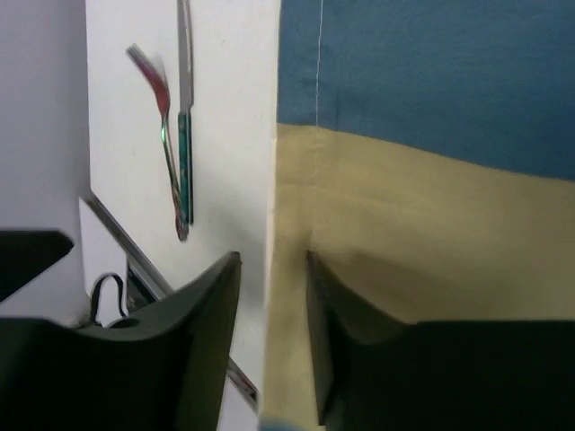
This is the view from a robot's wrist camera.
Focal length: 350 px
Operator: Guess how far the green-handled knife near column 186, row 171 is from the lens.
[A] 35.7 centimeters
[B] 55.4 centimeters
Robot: [A]
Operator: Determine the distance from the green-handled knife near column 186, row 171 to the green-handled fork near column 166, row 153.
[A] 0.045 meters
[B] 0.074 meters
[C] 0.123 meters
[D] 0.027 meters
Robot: [A]
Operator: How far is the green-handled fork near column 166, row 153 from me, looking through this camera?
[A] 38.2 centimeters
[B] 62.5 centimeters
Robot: [A]
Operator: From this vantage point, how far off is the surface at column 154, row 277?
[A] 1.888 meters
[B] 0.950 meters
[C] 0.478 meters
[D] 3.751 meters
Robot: [C]
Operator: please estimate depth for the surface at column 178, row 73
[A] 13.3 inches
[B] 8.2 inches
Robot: [A]
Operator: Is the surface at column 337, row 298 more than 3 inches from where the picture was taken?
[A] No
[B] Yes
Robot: [B]
